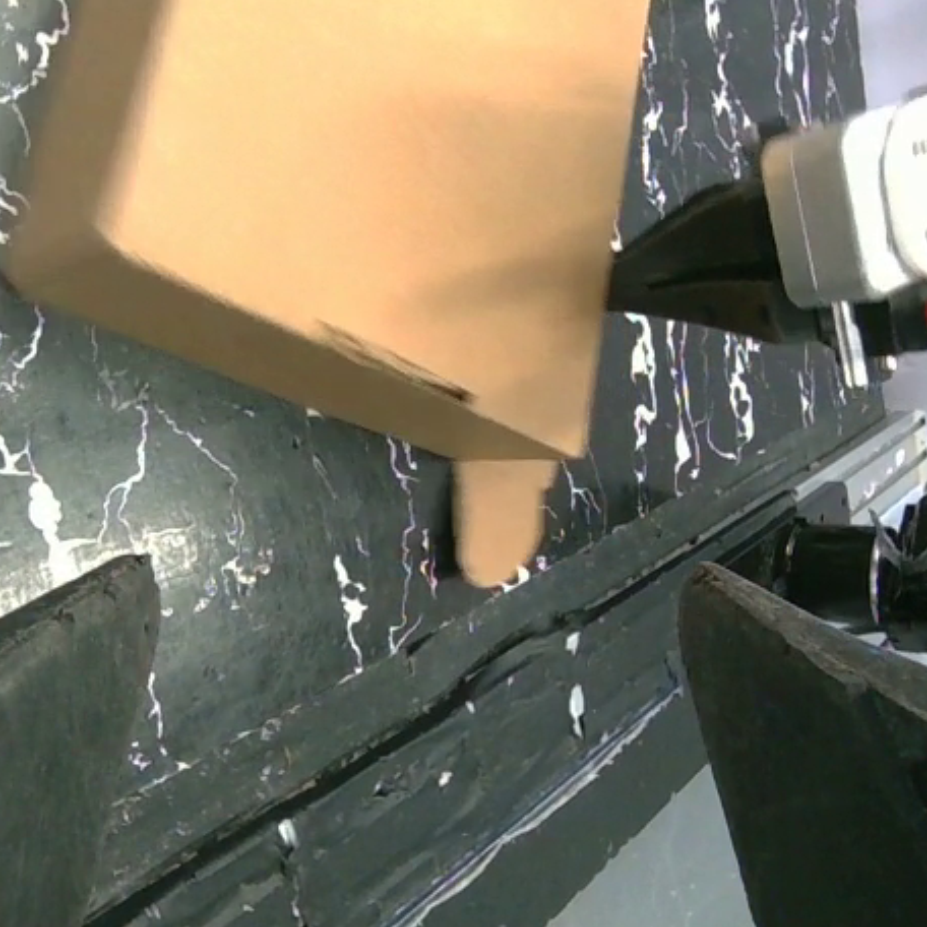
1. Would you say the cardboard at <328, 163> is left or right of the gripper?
left
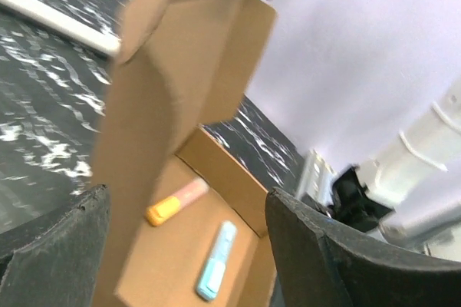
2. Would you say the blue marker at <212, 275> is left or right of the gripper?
right
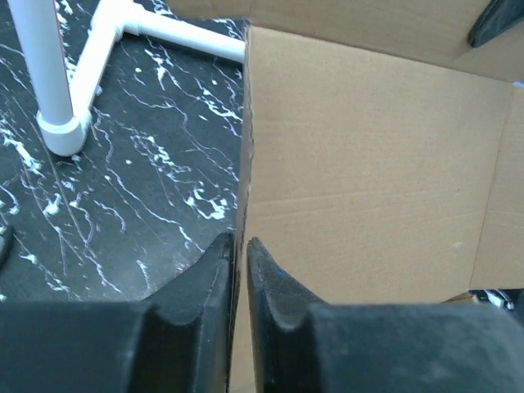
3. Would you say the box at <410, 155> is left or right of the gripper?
right
